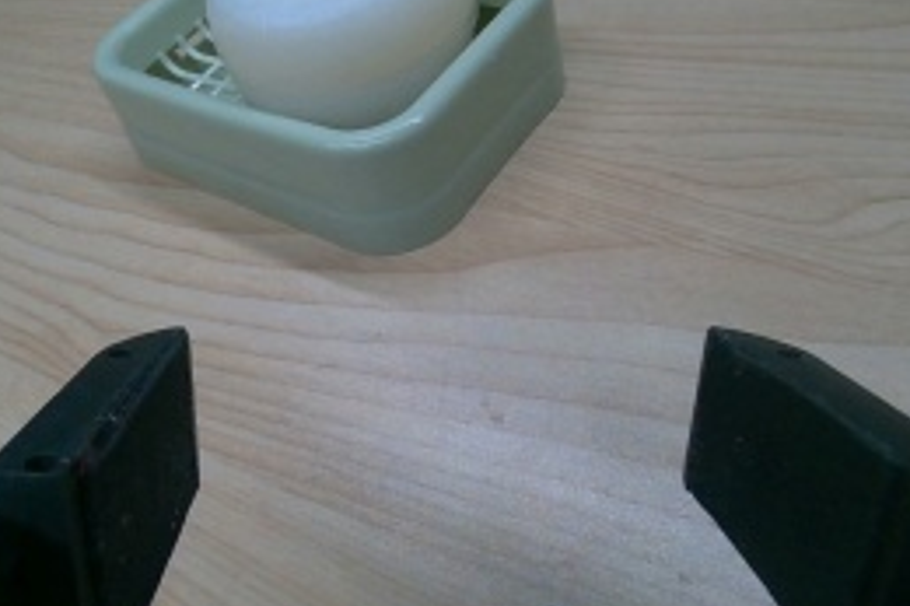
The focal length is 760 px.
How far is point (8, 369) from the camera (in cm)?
20.3
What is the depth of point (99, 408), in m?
0.077
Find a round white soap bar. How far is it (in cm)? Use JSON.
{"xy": [341, 8], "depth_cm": 17.0}
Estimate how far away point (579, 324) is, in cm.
16.6
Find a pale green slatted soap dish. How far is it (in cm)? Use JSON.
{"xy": [379, 183], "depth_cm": 17.4}
